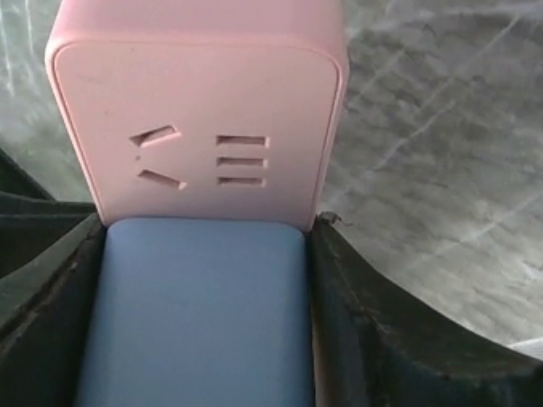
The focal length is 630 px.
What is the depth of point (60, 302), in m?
0.097
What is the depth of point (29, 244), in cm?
18.6
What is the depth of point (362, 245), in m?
0.235
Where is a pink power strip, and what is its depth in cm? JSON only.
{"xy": [196, 55], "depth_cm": 8.8}
